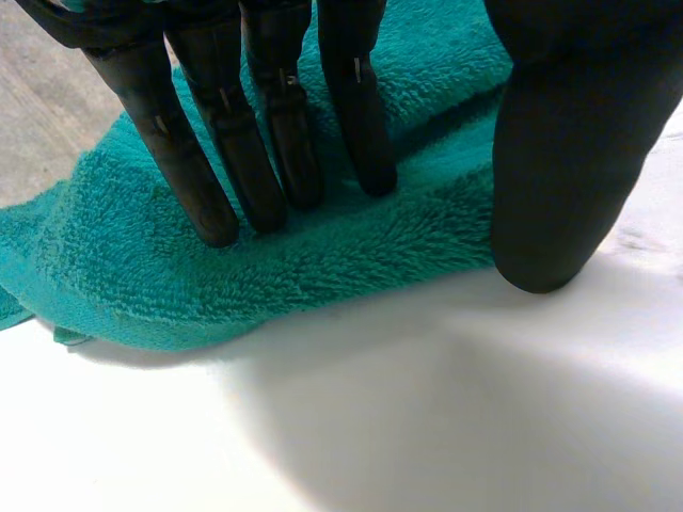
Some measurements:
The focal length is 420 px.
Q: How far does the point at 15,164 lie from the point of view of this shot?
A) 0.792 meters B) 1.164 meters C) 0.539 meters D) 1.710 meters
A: C)
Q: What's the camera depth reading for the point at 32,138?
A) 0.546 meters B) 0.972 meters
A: A)
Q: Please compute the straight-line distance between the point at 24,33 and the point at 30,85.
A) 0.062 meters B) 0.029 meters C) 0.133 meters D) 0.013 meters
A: A)
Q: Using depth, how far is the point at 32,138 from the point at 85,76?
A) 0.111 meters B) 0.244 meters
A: A)
